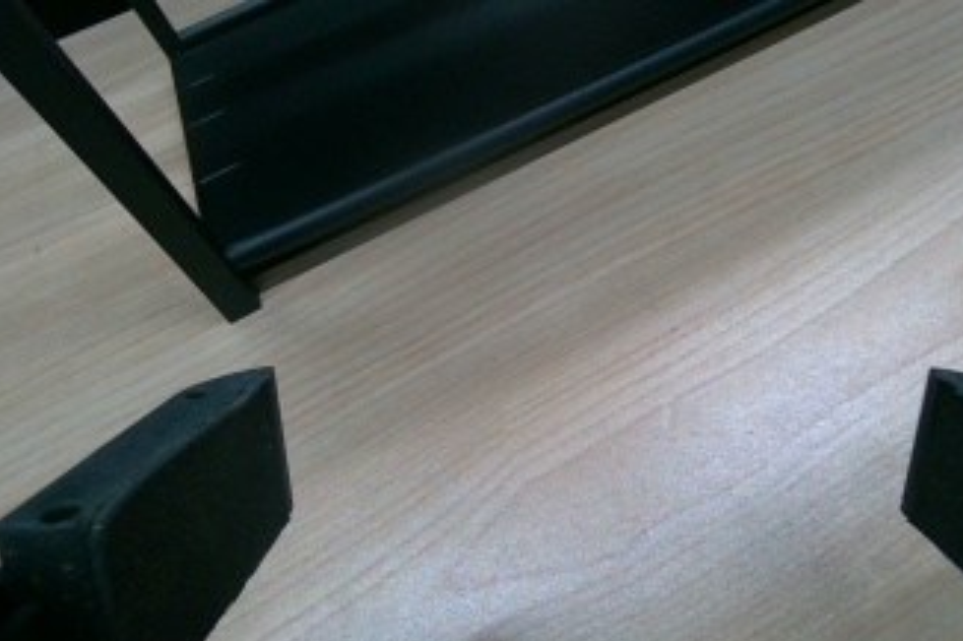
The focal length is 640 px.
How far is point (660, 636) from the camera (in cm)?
13.4
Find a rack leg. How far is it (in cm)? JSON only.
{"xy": [125, 190], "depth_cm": 17.7}
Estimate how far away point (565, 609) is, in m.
0.141
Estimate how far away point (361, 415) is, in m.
0.186
